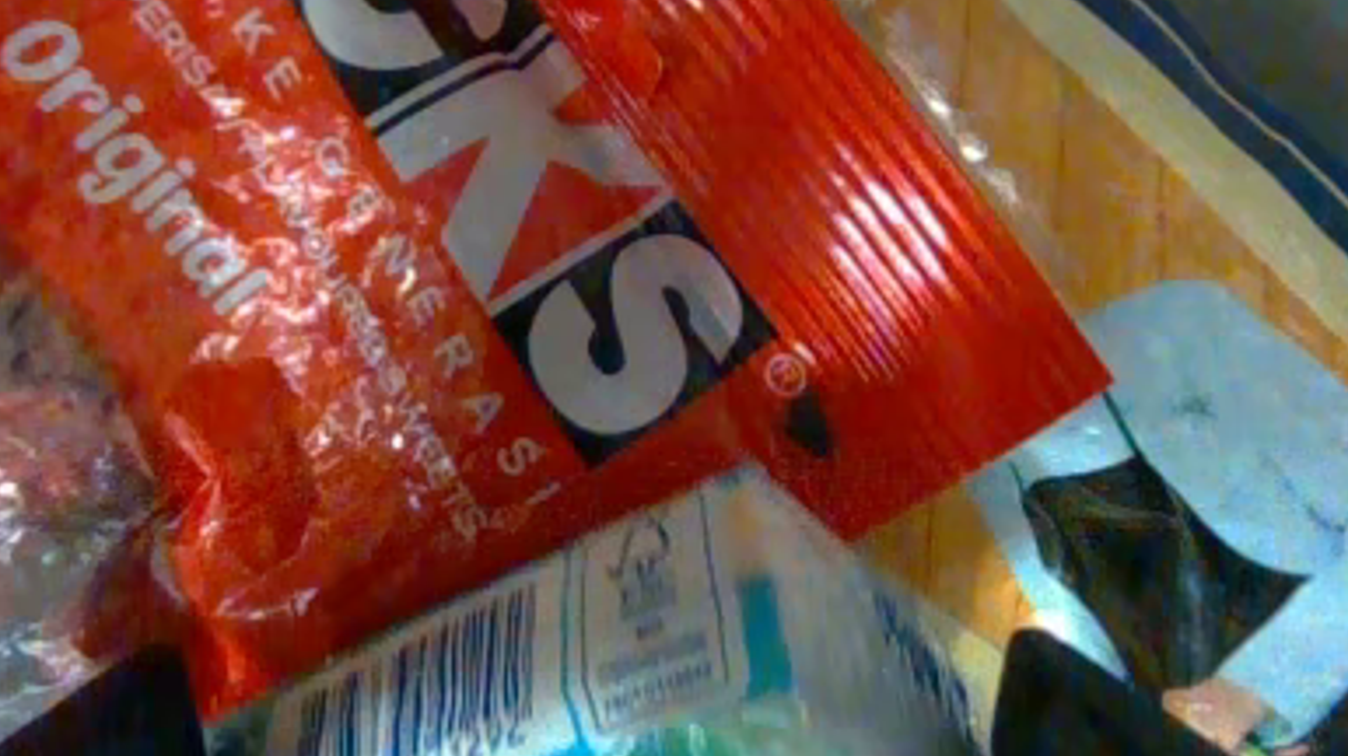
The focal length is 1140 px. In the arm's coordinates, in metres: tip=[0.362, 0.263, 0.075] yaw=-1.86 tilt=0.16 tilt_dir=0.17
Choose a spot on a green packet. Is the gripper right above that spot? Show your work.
Green packet: at (659, 736)
Spot straight below the gripper: (592, 698)
Offset right in the image: about 0.007 m
Offset up in the image: about 0.012 m, after correcting for the viewing angle (in raw pixels, the point is below the landing spot)
Image right, in the arm's axes = (cos(yaw), sin(yaw)) = (cos(-1.86), sin(-1.86)) = (-0.285, -0.958)
Image up, in the arm's axes = (-sin(yaw), cos(yaw)) = (0.958, -0.285)
Move = offset right * image right + offset up * image up = 0.007 * (-0.285, -0.958) + 0.012 * (0.958, -0.285) = (0.010, -0.010) m
Goal = tip + move = (0.362, 0.263) + (0.010, -0.010) = (0.372, 0.253) m
Distance to move = sqrt(0.010^2 + (-0.010)^2) = 0.014 m
Lined up (within 0.02 m)? 0.014 < 0.02, so yes
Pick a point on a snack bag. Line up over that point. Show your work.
Snack bag: at (302, 190)
Spot straight below the gripper: (592, 698)
Offset right in the image: about -0.026 m
Offset up in the image: about 0.039 m
Image right, in the arm's axes = (cos(yaw), sin(yaw)) = (cos(-1.86), sin(-1.86)) = (-0.285, -0.958)
Image up, in the arm's axes = (-sin(yaw), cos(yaw)) = (0.958, -0.285)
Move = offset right * image right + offset up * image up = -0.026 * (-0.285, -0.958) + 0.039 * (0.958, -0.285) = (0.045, 0.014) m
Goal = tip + move = (0.362, 0.263) + (0.045, 0.014) = (0.407, 0.277) m
Distance to move = sqrt(0.045^2 + 0.014^2) = 0.047 m
Lined up already (within 0.02 m)? 0.047 >= 0.02, so no
